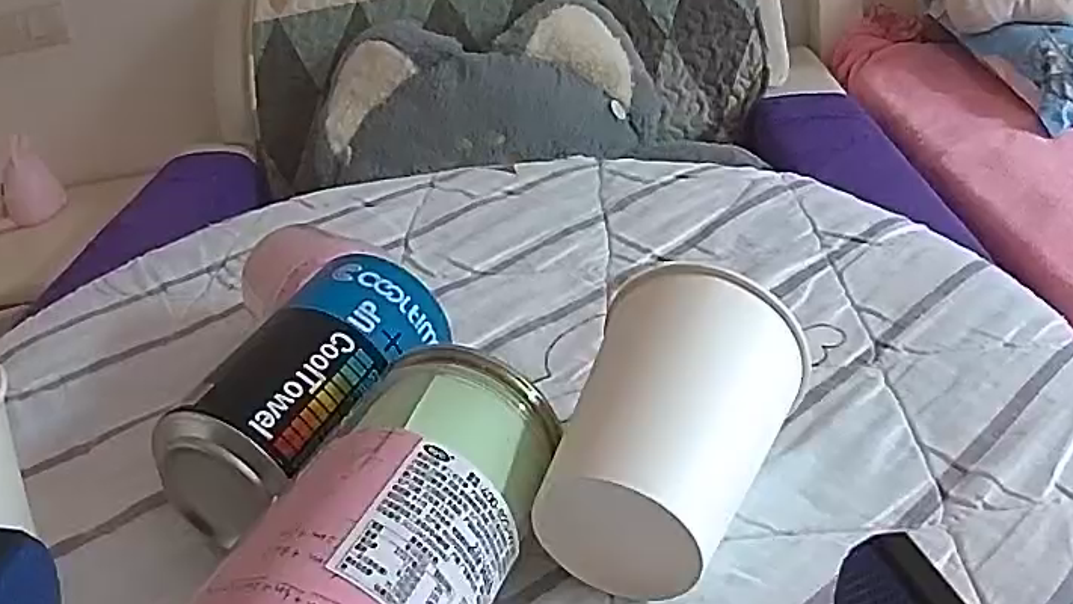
Could you tell me whether the white paper cup near 688,397 would fit into a gap 99 mm wide? (Y/N)
Y
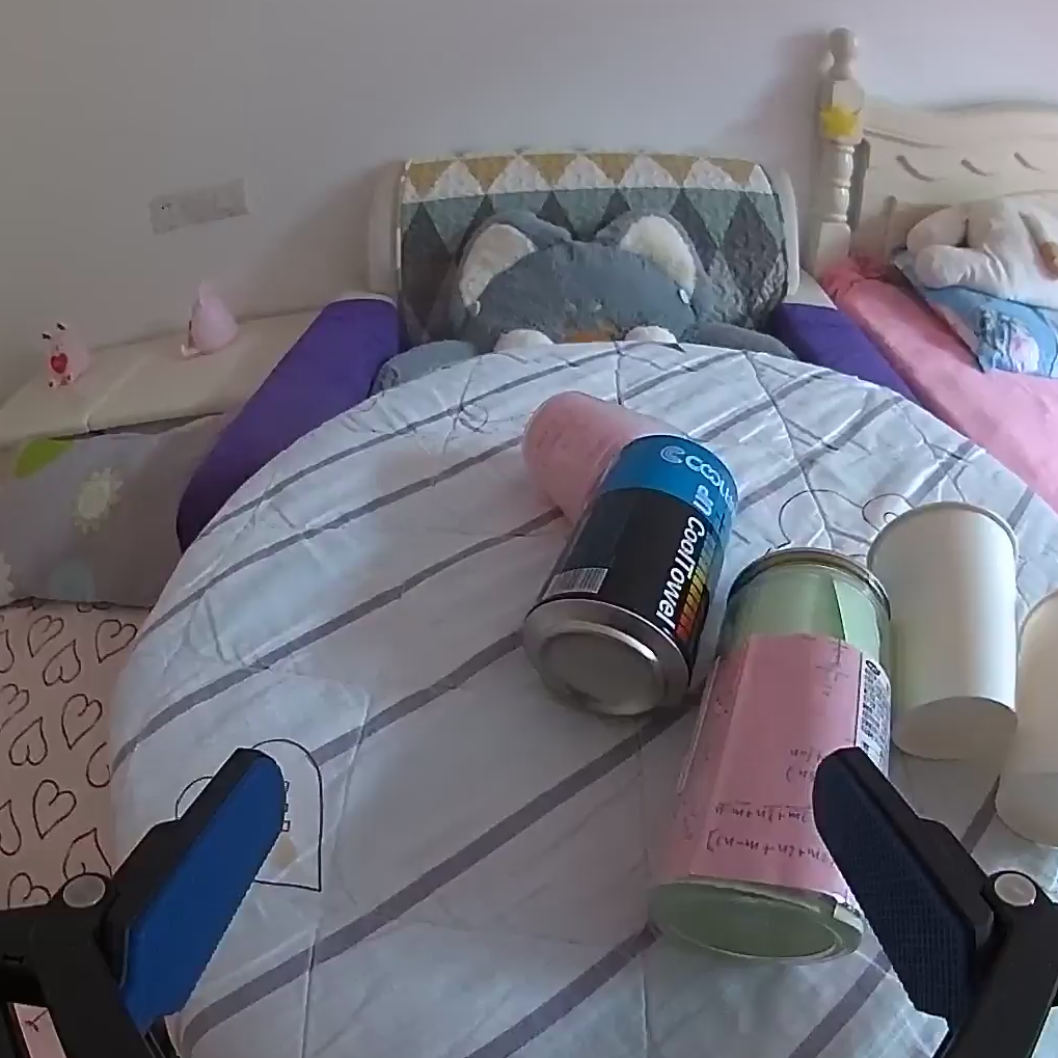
Could you tell me whether the CoolTowel can near 613,628 would fit into a gap 80 mm wide? (Y/N)
Y
